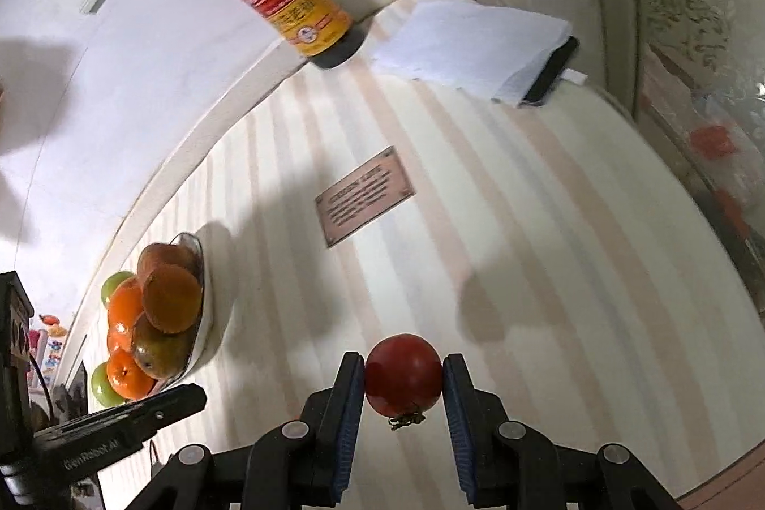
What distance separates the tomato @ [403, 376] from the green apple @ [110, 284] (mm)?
393 millimeters.
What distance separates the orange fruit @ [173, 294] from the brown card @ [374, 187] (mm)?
177 millimeters.
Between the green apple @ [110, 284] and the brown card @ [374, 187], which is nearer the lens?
The brown card.
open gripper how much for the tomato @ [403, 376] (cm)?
3.0 centimeters.
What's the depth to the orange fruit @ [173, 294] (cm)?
23.2 centimeters.
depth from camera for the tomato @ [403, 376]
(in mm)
115 millimeters.
